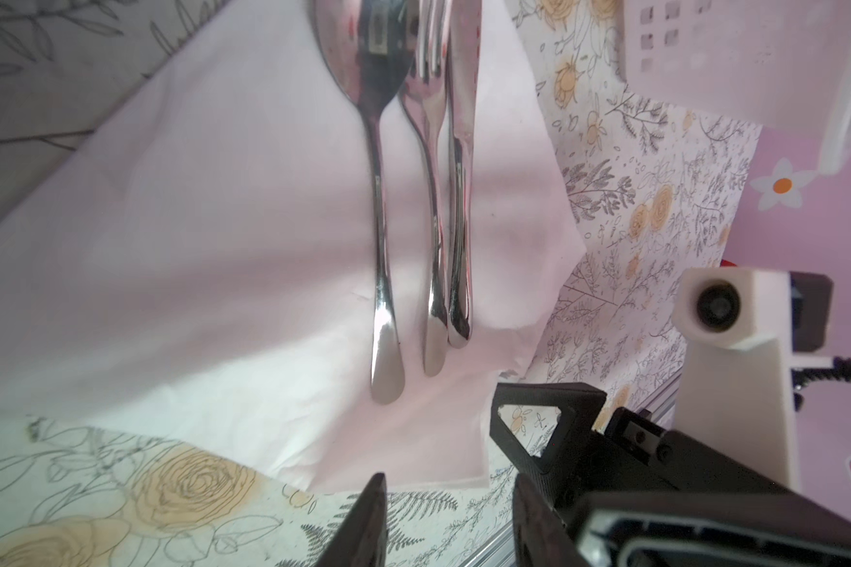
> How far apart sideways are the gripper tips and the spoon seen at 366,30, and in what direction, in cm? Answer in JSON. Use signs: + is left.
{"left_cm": 2.7}
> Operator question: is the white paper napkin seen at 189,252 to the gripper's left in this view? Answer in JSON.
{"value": true}
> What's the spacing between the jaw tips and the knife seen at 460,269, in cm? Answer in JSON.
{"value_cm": 9.7}
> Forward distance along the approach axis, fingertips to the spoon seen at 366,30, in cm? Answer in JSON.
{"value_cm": 7.5}
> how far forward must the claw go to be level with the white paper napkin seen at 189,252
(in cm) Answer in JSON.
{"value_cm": 3.3}
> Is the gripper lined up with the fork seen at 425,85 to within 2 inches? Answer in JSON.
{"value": false}
